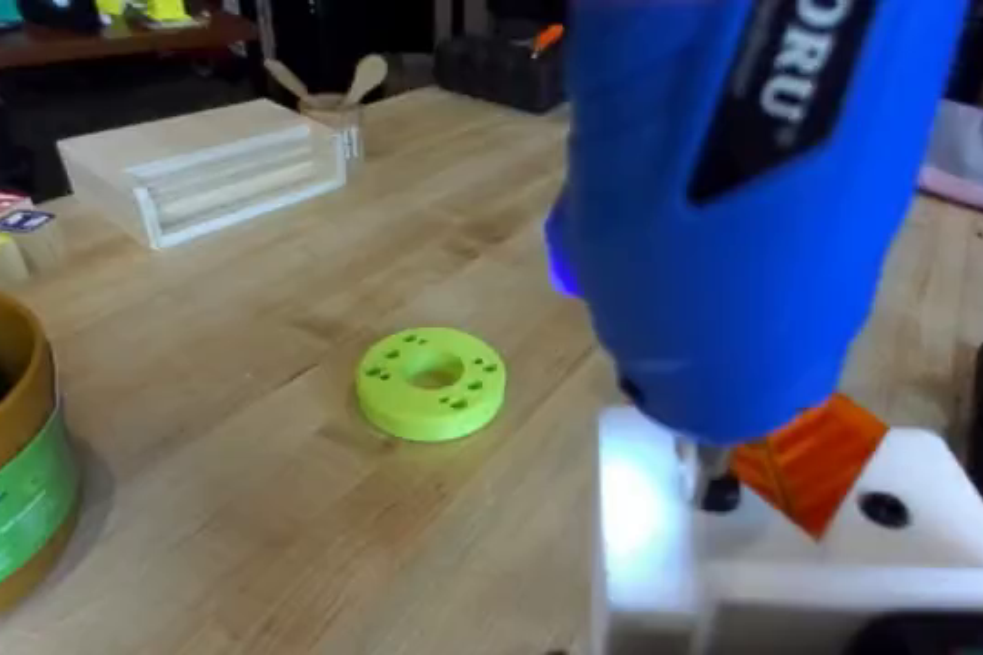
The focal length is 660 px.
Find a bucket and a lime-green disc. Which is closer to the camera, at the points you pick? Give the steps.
Bucket: at (24, 463), depth ≈ 26.6 cm
Lime-green disc: at (430, 381), depth ≈ 41.9 cm
Compare the depths: 26.6 < 41.9
Answer: bucket
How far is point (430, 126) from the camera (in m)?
0.80
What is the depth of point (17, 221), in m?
0.47
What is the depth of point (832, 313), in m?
0.10
